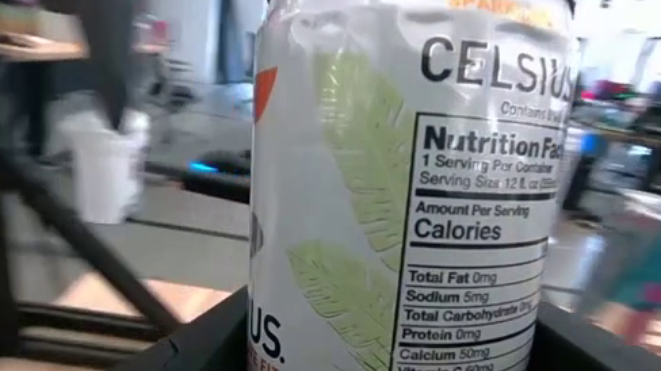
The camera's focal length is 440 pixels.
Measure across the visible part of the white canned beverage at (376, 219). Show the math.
Physical span ≈ 5.0 cm
Endpoints: (253, 217), (551, 223)
Span in pixels = √((551 - 253)² + (223 - 217)²) = 298 px
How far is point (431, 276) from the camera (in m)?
0.065
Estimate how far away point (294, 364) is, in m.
0.071
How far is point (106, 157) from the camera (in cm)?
236.4
